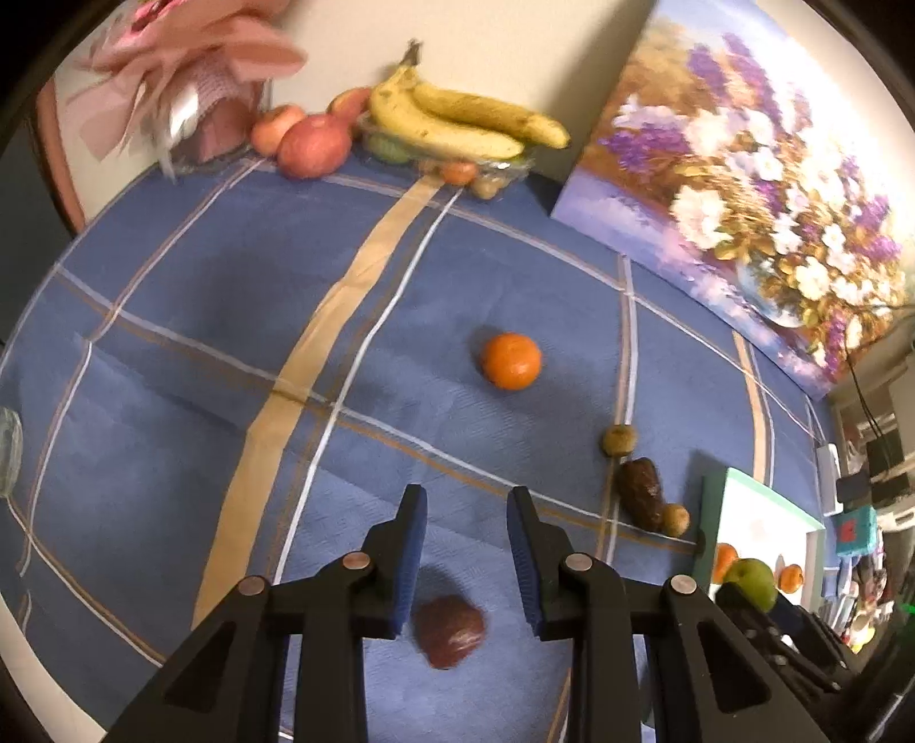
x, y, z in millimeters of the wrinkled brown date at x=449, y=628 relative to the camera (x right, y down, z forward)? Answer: [-7, 115, 151]
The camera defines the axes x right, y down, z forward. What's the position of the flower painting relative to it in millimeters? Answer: [269, -241, 232]
